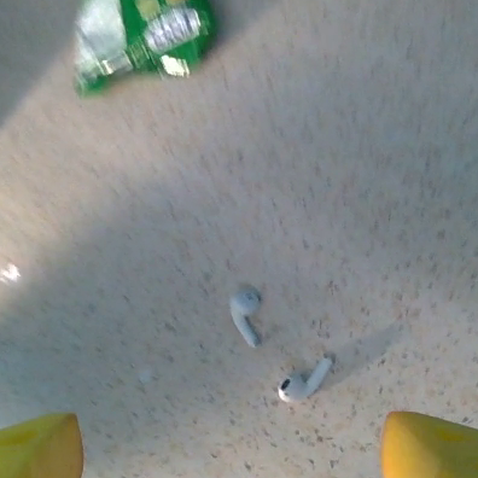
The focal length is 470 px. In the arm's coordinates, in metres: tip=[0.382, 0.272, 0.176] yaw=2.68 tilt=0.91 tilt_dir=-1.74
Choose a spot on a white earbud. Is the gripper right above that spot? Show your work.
White earbud: at (244, 302)
Spot straight below the gripper: (347, 451)
Gap right in the picture ≈ -0.048 m
Gap up in the picture ≈ 0.079 m
Picture right, in the arm's axes = (cos(yaw), sin(yaw)) = (cos(2.68), sin(2.68)) = (-0.895, 0.445)
Picture up, in the arm's axes = (-sin(yaw), cos(yaw)) = (-0.445, -0.895)
Move = gap right * picture right + gap up * picture up = -0.048 * (-0.895, 0.445) + 0.079 * (-0.445, -0.895) = (0.008, -0.092) m
Target = tip + move = (0.382, 0.272) + (0.008, -0.092) = (0.390, 0.180) m
Distance to move = sqrt(0.008^2 + (-0.092)^2) = 0.092 m
Lined up (within 0.02 m)? 0.092 >= 0.02, so no
